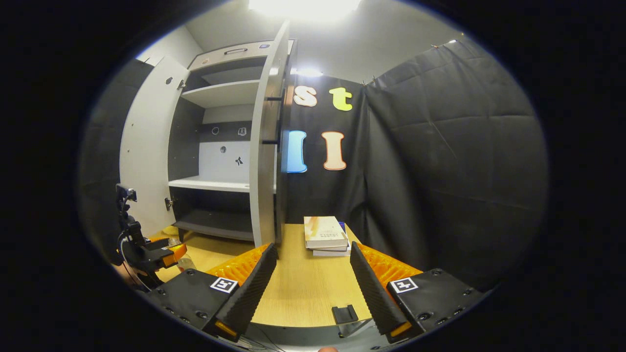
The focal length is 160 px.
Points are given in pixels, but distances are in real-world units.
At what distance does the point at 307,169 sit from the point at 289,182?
149 millimetres

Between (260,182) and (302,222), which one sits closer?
(260,182)

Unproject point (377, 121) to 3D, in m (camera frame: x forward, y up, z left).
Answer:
(1.009, 0.492, -0.480)

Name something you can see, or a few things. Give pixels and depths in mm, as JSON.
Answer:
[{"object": "light wooden table", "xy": [303, 288], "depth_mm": 429}]

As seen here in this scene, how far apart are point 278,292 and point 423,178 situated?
0.86m

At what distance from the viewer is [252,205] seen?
0.27 meters

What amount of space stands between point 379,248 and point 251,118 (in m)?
1.21

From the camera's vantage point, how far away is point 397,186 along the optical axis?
833 millimetres

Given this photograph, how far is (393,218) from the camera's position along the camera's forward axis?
837mm

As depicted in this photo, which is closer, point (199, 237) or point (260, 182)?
point (260, 182)

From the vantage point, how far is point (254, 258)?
0.12m

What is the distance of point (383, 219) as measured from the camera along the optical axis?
0.92m

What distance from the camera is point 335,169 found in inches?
42.56

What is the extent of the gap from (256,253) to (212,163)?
0.82m

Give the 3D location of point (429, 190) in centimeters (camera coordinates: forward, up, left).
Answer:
(61.5, -5.9, -58.0)

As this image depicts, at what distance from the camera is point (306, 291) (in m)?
0.41

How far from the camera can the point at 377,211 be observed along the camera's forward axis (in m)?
0.98

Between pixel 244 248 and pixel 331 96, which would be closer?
pixel 244 248
